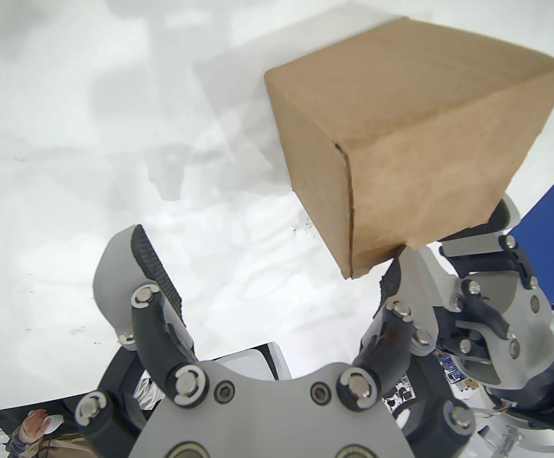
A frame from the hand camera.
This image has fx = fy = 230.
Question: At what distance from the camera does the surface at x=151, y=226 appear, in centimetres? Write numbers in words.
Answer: fifteen centimetres

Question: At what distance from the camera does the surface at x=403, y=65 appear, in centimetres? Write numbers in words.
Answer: nine centimetres

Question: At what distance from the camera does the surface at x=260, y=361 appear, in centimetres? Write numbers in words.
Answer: fifty centimetres

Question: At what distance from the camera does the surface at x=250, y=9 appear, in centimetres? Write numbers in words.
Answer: nine centimetres

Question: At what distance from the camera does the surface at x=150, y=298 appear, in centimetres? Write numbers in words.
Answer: seven centimetres

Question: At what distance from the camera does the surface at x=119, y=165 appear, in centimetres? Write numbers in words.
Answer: twelve centimetres

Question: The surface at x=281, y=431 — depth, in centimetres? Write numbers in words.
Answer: five centimetres

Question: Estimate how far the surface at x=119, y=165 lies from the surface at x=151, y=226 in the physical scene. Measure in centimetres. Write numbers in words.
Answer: five centimetres

